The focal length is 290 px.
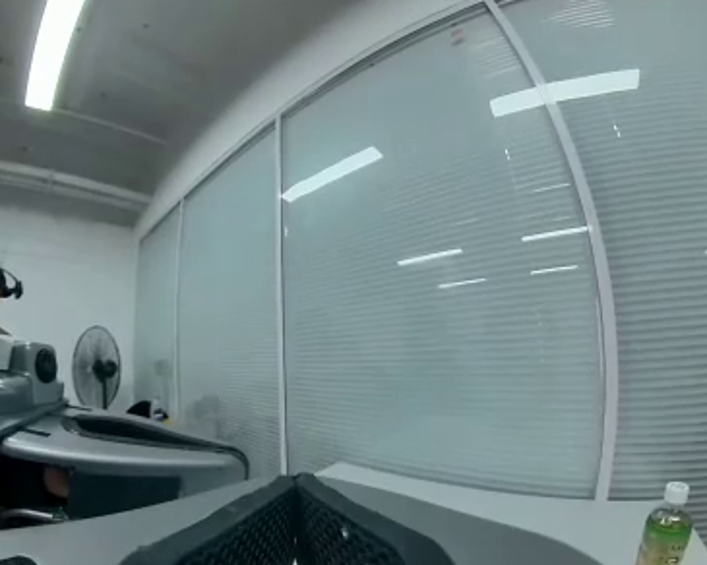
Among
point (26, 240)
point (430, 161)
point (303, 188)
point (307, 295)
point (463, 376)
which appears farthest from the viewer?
point (26, 240)

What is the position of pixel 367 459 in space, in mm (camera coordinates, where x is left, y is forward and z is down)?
(-67, 892, 596)

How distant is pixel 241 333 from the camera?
1369mm

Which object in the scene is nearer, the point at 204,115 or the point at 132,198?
the point at 204,115

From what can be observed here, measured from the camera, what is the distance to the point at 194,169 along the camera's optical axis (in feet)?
6.537

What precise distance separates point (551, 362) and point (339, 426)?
2.309 feet

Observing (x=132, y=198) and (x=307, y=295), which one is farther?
(x=132, y=198)

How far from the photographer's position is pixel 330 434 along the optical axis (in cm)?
98.8

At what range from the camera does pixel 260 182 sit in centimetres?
148.6

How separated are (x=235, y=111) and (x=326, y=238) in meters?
1.365

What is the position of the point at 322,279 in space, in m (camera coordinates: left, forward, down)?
(0.119, 1.147, -0.013)

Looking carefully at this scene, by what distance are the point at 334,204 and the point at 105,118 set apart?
2.835 m

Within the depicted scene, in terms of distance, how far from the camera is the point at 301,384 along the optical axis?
3.636 feet

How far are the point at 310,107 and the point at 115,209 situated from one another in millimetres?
2653

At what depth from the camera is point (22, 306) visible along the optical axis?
1648 millimetres

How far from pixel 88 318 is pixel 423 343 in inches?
118.78

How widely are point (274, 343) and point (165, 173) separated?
2264 millimetres

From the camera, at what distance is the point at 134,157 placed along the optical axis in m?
2.735

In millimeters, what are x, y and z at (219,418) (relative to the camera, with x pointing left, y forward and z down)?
(714, 1359, 739)

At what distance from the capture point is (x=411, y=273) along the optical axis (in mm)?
959

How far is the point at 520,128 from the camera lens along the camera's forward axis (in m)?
0.845

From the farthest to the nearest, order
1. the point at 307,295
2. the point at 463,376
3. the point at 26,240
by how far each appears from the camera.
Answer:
1. the point at 26,240
2. the point at 307,295
3. the point at 463,376
